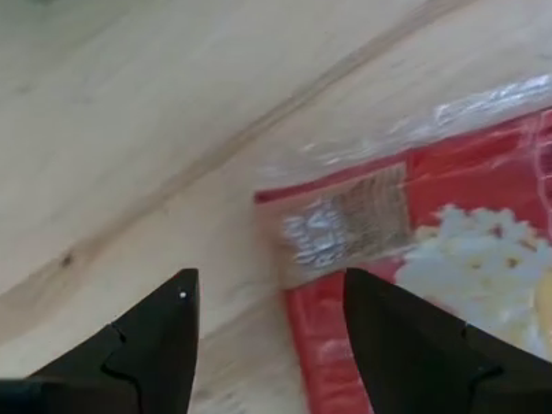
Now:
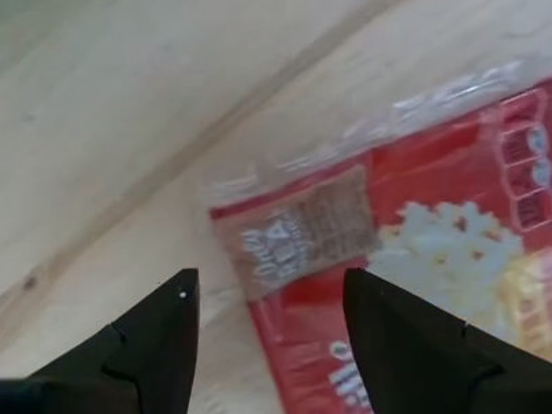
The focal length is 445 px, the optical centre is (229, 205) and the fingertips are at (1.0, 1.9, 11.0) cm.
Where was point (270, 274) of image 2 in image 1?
[308, 263]
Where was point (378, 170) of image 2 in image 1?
[418, 170]
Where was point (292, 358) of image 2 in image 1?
[322, 353]
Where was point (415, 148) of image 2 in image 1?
[455, 151]
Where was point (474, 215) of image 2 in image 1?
[510, 223]
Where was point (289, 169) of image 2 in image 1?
[333, 160]
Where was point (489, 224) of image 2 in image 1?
[525, 233]
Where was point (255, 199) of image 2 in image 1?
[300, 185]
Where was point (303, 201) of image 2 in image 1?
[344, 193]
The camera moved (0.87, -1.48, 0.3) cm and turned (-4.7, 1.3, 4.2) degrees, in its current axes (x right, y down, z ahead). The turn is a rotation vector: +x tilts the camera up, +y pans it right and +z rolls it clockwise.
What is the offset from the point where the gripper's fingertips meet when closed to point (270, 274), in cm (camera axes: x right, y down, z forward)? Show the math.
Same point in image 1: (308, 263)
Lens distortion: small
With the camera's turn undone = (308, 263) rotated by (4.7, -1.3, -4.2) degrees = (300, 221)
Parallax in y = 221 - 274 = -53 px
Pixels from centre = 221 - 205 = 16 px
Depth = (focal length * move down - pixels from centre * move ahead) / parallax = (445 * (-1.48) - 16 * 0.3) / (-53) = (-658.6 - 4.8) / (-53) = -663.4 / (-53) = 12.5 cm
Right of the camera = (x - centre x) * depth / focal length = (270 - 229) * 12.5 / 445 = 1.2 cm
Down from the camera = (y - centre y) * depth / focal length = (274 - 205) * 12.5 / 445 = 1.9 cm
Offset = (right, down, depth) - fingertips = (1.2, 1.9, 12.5) - (1.0, 1.9, 11.0) = (0.2, 0.0, 1.5) cm
If I closed now, would that point be between the fingertips? maybe
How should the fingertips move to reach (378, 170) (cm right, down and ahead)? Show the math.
Same point in image 1: (418, 170)
Lens distortion: small
With the camera's turn undone = (418, 170) rotated by (4.7, -1.3, -4.2) degrees = (404, 120)
Parallax in y = 120 - 170 = -50 px
Pixels from centre = 120 - 205 = -85 px
Depth = (focal length * move down - pixels from centre * move ahead) / parallax = (445 * (-1.48) - (-85) * 0.3) / (-50) = (-658.6 - (-25.5)) / (-50) = -633.1 / (-50) = 12.7 cm
Right of the camera = (x - centre x) * depth / focal length = (378 - 229) * 12.7 / 445 = 4.3 cm
Down from the camera = (y - centre y) * depth / focal length = (170 - 205) * 12.7 / 445 = -1.0 cm
Offset = (right, down, depth) - fingertips = (4.3, -1.0, 12.7) - (1.0, 1.9, 11.0) = (3.3, -2.9, 1.7) cm
If I closed now, would that point be between the fingertips? no
